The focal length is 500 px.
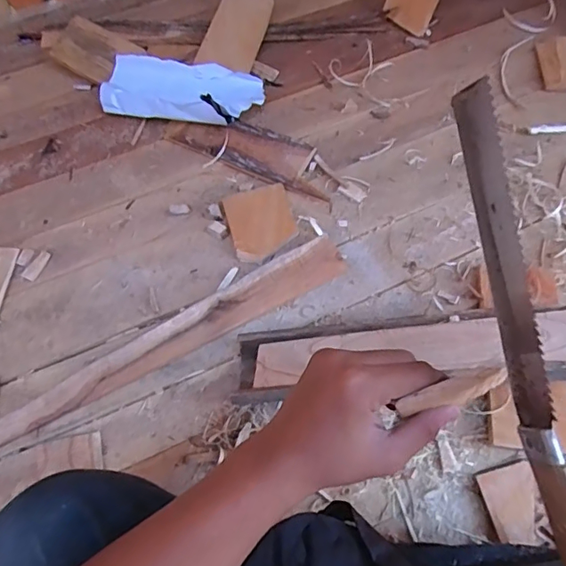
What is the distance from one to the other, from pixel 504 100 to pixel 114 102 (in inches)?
25.40

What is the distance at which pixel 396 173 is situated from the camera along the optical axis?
0.775 metres

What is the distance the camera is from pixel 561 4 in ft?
3.025

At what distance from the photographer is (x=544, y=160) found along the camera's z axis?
2.512 feet

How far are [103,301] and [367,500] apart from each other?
42.8 centimetres

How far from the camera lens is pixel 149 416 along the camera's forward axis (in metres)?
0.626

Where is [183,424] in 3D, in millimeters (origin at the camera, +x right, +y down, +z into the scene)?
(-122, 175, 621)

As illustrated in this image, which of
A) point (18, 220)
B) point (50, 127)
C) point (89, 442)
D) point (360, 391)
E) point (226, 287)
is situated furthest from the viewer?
point (50, 127)

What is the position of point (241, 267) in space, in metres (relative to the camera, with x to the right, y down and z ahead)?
(-0.058, -0.022, 0.706)

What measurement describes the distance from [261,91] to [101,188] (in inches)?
11.79

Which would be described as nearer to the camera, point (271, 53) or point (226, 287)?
point (226, 287)

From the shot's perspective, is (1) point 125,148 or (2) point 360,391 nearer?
(2) point 360,391

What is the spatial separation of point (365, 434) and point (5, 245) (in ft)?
2.120

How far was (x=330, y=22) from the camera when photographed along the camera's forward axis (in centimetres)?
92.8

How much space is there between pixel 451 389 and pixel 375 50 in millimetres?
764

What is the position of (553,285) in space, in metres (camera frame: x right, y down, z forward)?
(0.348, 0.003, 0.650)

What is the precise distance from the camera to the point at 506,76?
0.853 meters

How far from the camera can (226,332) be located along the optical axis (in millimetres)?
654

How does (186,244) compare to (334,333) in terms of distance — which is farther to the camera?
(186,244)

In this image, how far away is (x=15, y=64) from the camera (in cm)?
88.5

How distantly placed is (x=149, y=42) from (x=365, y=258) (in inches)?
21.87

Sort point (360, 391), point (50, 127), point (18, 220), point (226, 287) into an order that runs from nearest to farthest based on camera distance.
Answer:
point (360, 391), point (226, 287), point (18, 220), point (50, 127)

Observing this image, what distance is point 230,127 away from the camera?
0.802 metres
